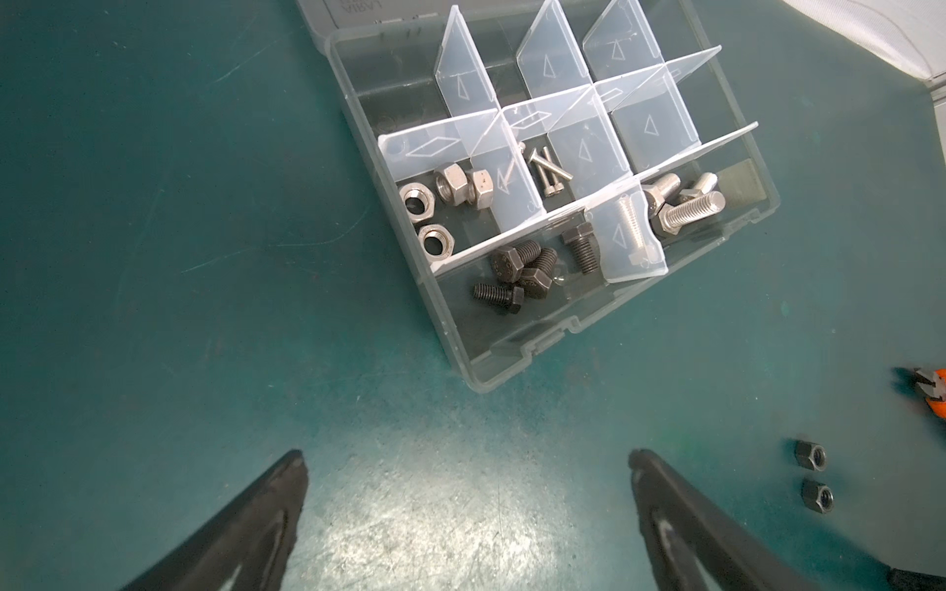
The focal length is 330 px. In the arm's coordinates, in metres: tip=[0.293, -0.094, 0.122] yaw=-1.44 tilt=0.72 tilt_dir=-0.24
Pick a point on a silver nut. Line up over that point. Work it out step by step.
Silver nut: pixel (451, 181)
Where the gripper would land: (406, 413)
Offset right in the picture ≈ 0.019 m
Offset up in the picture ≈ 0.132 m
Picture right, in the arm's axes = (cos(yaw), sin(yaw)) = (cos(-1.44), sin(-1.44)) = (0.130, -0.991)
Picture up, in the arm's axes = (-sin(yaw), cos(yaw)) = (0.991, 0.130)
Move = offset right × picture right + offset up × picture up = 0.019 × (0.130, -0.991) + 0.132 × (0.991, 0.130) = (0.133, -0.002) m
Target = tip + move = (0.293, -0.094) + (0.133, -0.002) = (0.426, -0.096) m
Length of the move = √(0.133² + (-0.002)²) = 0.133 m
Lined up before moving (within 0.02 m)? 0.133 ≥ 0.02, so no
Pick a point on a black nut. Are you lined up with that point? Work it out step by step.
Black nut: pixel (809, 452)
Where the gripper would land: (406, 413)
Offset right in the picture ≈ 0.348 m
Offset up in the picture ≈ -0.046 m
Picture right, in the arm's axes = (cos(yaw), sin(yaw)) = (cos(-1.44), sin(-1.44)) = (0.130, -0.991)
Picture up, in the arm's axes = (-sin(yaw), cos(yaw)) = (0.991, 0.130)
Move = offset right × picture right + offset up × picture up = 0.348 × (0.130, -0.991) + (-0.046) × (0.991, 0.130) = (0.000, -0.351) m
Target = tip + move = (0.293, -0.094) + (0.000, -0.351) = (0.293, -0.445) m
Length of the move = √(0.000² + (-0.351)²) = 0.351 m
Lined up (within 0.02 m)? 0.351 ≥ 0.02, so no
